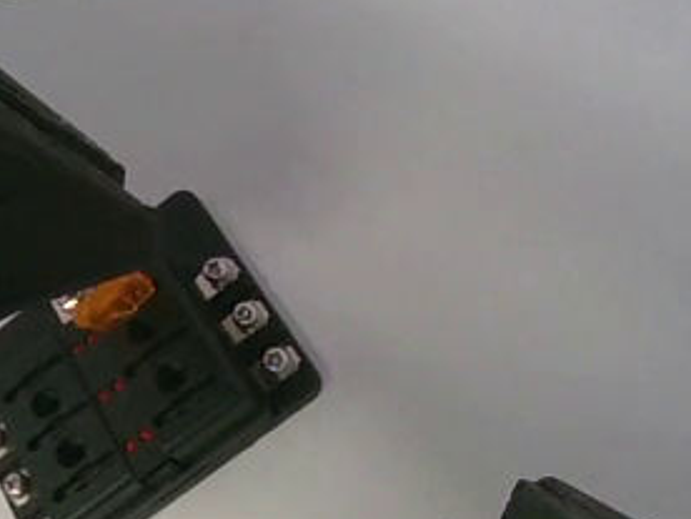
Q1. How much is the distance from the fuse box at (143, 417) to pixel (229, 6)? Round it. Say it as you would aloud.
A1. Thirteen centimetres

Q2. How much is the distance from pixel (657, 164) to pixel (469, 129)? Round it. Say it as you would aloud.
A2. Five centimetres

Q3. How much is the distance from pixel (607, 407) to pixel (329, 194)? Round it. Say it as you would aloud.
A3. Nine centimetres

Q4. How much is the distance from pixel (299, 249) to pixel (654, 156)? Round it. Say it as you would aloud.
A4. Nine centimetres

